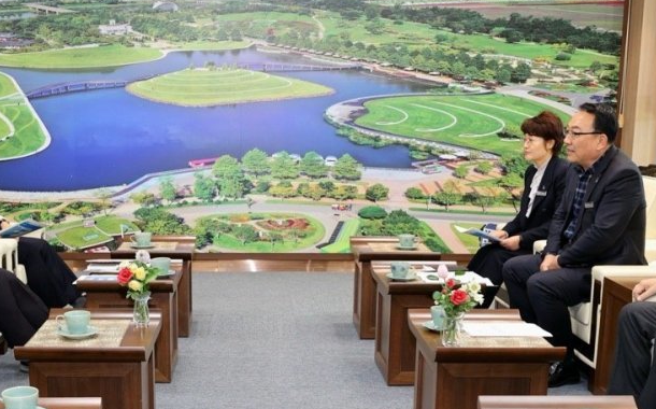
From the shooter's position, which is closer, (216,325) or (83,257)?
(216,325)

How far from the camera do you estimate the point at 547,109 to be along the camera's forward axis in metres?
6.92

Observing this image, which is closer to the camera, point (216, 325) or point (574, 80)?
point (216, 325)

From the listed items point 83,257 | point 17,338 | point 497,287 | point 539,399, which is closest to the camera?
point 539,399

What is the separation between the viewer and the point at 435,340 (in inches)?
122

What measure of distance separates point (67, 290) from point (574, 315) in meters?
2.80

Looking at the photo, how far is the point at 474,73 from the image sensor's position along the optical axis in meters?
6.96

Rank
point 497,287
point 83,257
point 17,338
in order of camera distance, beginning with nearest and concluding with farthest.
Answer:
1. point 17,338
2. point 497,287
3. point 83,257

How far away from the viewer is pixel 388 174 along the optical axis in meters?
6.95

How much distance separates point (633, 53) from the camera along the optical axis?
6.86 m

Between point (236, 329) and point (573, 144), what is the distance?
82.1 inches

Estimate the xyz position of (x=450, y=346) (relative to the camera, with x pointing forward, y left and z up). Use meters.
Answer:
(3.00, -0.42, -0.49)

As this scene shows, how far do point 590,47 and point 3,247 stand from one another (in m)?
4.75

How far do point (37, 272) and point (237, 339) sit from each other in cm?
124

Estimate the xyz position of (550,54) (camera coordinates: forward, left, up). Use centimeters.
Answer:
(698, -171, 115)

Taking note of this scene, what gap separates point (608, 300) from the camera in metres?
3.88

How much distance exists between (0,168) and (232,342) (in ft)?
10.1

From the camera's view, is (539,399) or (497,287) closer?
(539,399)

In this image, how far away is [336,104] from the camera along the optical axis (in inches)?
271

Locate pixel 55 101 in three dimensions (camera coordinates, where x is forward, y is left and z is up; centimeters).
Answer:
(664, 214, 81)

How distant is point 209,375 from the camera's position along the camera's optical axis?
161 inches

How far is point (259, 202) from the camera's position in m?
6.89

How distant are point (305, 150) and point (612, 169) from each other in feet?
10.3
